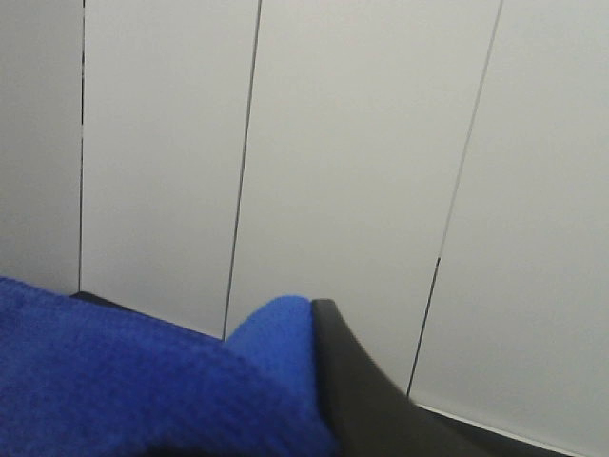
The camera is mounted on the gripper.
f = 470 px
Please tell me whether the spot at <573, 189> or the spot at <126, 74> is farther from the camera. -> the spot at <126, 74>
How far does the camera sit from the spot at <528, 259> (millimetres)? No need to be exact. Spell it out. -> seven hundred ninety-four millimetres
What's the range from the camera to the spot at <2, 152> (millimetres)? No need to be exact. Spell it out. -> nine hundred fifteen millimetres
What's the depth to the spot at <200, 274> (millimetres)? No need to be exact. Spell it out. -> one thousand twenty-one millimetres
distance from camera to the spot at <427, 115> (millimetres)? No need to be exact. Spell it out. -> seven hundred ninety-seven millimetres
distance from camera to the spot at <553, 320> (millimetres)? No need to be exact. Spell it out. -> eight hundred three millimetres
